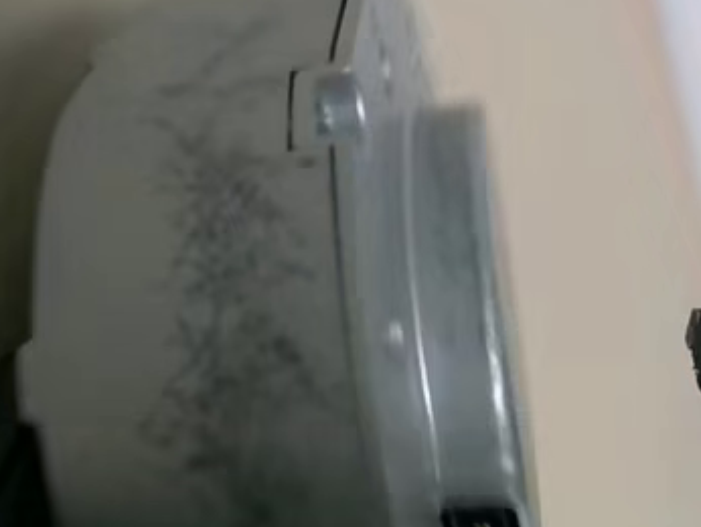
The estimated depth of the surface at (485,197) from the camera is 3.1 inches.
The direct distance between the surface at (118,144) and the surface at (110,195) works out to 0.2 inches.
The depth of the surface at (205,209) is 2.5 inches.
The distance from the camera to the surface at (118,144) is 2.7 inches.
